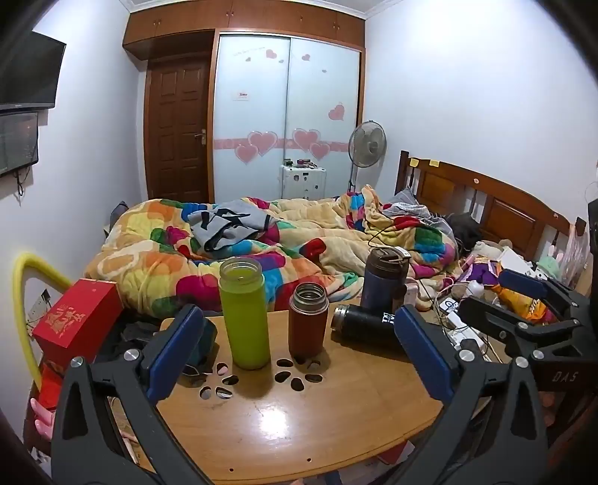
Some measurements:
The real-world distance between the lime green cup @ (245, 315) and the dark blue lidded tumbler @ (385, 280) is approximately 0.245 m.
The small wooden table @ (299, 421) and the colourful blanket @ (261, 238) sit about 0.716 m from each other.
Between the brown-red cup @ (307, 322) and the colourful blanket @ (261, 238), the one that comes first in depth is the brown-red cup.
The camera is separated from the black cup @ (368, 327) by 0.369 m.
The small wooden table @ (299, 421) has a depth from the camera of 0.247 m.
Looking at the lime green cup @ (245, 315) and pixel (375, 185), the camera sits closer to the lime green cup @ (245, 315).
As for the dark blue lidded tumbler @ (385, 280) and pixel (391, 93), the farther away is pixel (391, 93).
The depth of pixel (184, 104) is 2.128 m.
